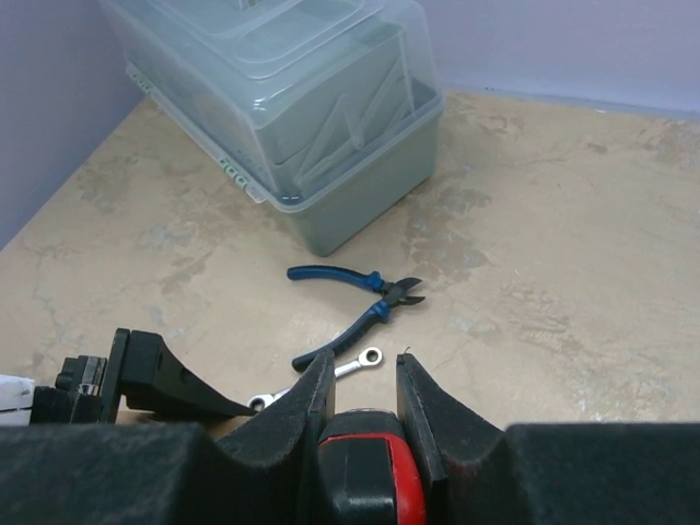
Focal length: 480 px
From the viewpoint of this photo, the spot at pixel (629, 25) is 53 cm away.
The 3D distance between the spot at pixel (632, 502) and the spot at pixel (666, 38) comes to 66 cm.
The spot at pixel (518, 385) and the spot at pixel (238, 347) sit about 28 cm from each other.
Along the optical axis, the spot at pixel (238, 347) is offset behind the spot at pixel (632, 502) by 47 cm.
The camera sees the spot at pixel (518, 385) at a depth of 42 cm.
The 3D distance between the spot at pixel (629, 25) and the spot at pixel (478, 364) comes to 43 cm.
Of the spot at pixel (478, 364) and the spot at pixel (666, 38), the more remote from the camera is the spot at pixel (666, 38).
